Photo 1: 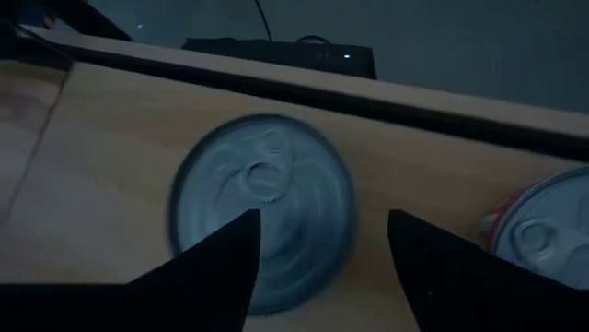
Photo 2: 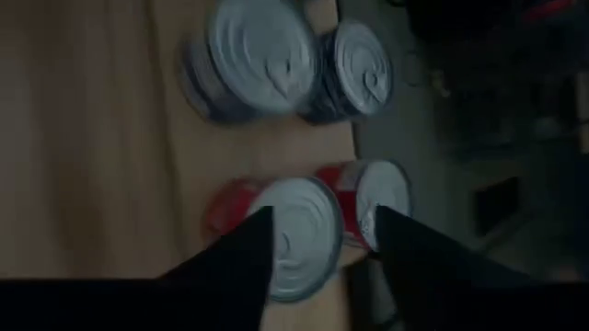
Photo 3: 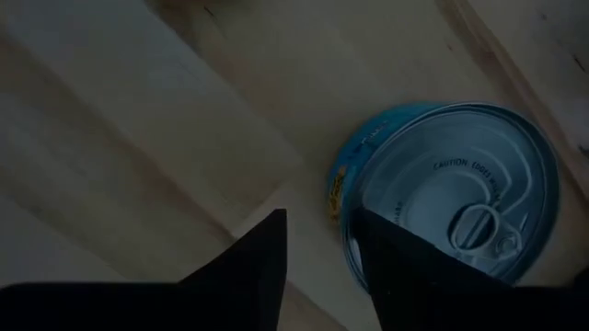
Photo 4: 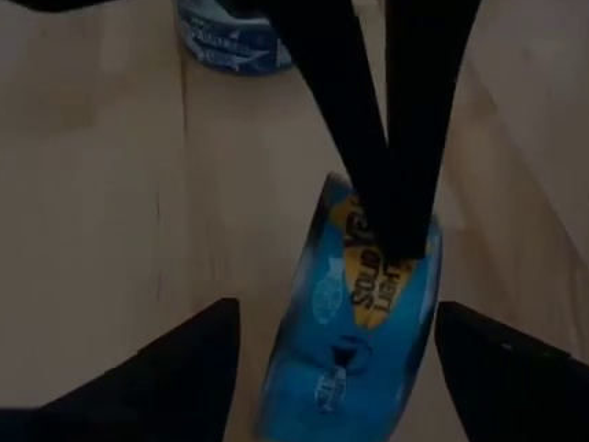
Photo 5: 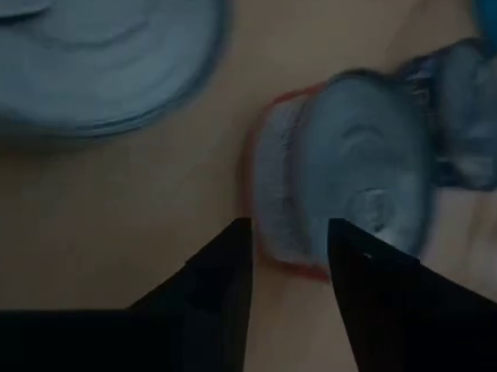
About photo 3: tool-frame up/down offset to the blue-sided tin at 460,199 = 0.3 inches up
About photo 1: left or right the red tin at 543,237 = Right
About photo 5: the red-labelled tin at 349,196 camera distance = 5.2 inches
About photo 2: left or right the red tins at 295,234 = Left
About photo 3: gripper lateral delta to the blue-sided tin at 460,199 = 1.9 inches right
